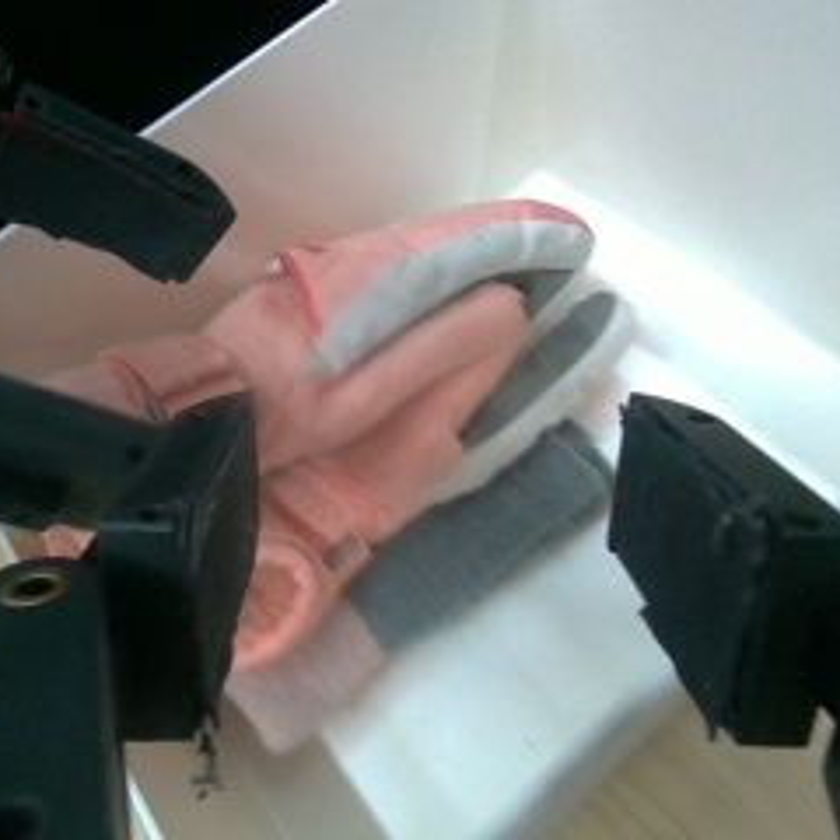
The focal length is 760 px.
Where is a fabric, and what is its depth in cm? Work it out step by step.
Location: (481, 537)
Edges: (246, 715), (596, 451)
Size in the image = √((596 - 246)² + (715 - 451)²) = 438 px
Actual size ≈ 15.8 cm
Depth = focal length × actual size / size in the image = 760 × 15.8 / 438 = 27.4 cm
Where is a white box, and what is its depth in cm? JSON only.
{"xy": [824, 162], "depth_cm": 24.6}
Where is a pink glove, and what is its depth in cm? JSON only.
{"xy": [341, 498], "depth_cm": 24.3}
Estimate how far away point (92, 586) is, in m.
0.069
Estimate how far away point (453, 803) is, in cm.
25.3
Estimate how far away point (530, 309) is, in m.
0.267
